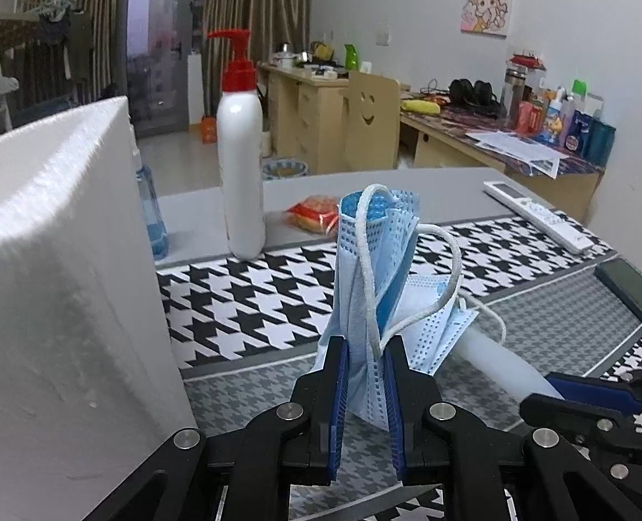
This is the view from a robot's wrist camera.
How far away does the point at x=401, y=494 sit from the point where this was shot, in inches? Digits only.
5.7
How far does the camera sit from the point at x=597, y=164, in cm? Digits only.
78.4
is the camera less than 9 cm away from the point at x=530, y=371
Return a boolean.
false
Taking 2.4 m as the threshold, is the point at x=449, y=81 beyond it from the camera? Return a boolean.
false
